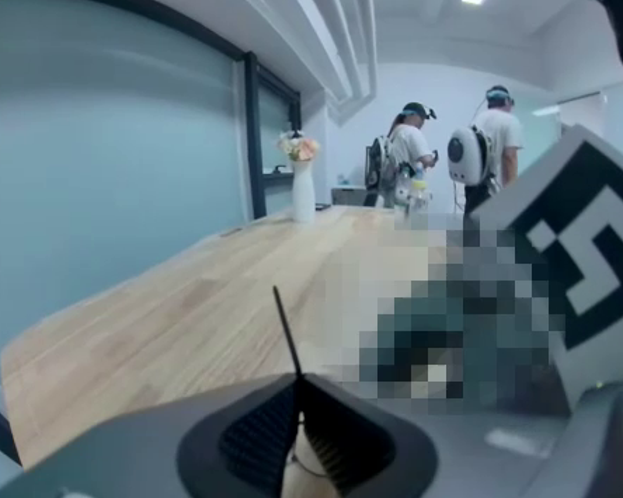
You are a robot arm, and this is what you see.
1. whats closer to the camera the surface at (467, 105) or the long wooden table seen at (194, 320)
The long wooden table seen at (194, 320).
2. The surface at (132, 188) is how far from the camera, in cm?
Approximately 69.9 centimeters.
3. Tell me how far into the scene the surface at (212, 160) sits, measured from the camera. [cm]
Approximately 112.5 centimeters.
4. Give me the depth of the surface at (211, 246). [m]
Approximately 0.586 meters.
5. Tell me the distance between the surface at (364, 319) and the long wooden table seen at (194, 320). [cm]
Approximately 23.8 centimeters.
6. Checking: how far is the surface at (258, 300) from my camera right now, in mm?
Approximately 316 millimeters.
